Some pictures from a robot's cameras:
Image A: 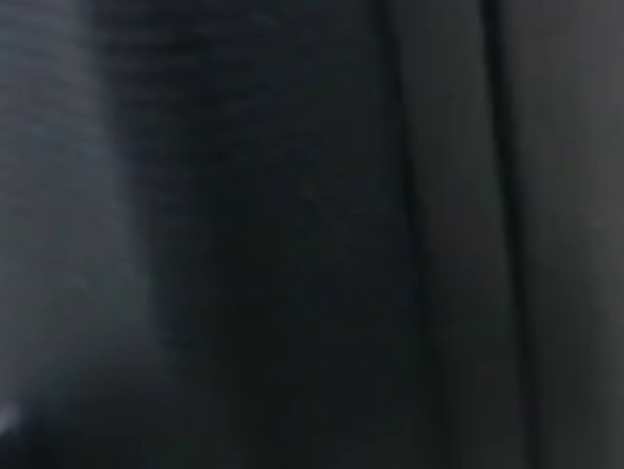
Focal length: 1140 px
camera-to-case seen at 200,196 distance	8.7 centimetres
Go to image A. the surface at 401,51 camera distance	9.1 centimetres
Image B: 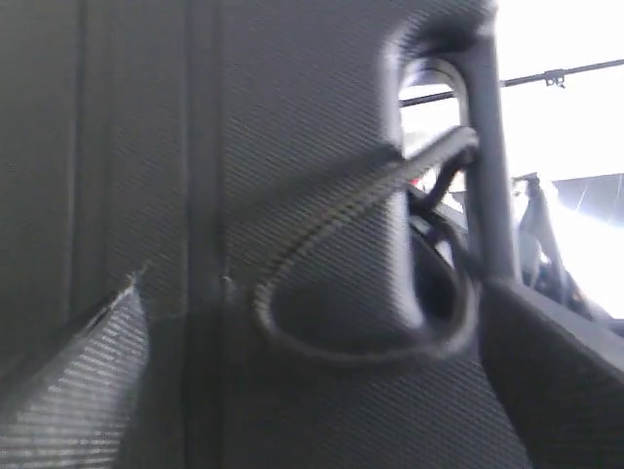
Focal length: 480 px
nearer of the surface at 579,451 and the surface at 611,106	the surface at 579,451
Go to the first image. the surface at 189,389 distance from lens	9.3 centimetres
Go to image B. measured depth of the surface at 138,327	11.6 centimetres
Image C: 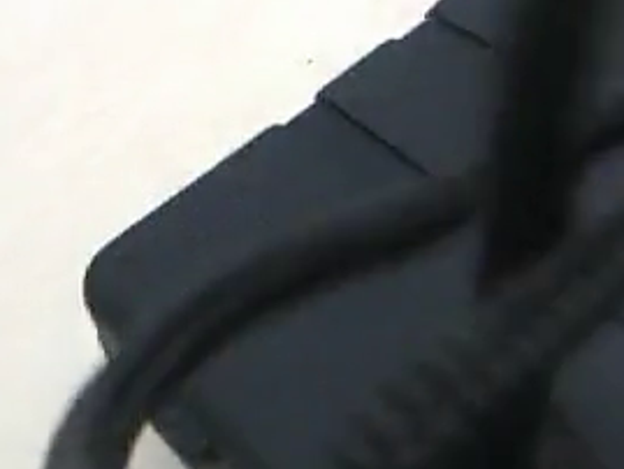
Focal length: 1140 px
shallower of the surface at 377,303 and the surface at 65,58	the surface at 377,303
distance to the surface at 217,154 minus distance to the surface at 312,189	10.4 centimetres
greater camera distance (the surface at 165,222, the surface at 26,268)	the surface at 26,268
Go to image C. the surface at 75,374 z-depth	32.9 centimetres
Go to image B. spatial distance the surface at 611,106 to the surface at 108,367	132.3 centimetres
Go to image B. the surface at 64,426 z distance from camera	8.4 centimetres
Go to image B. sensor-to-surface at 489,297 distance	11.5 centimetres
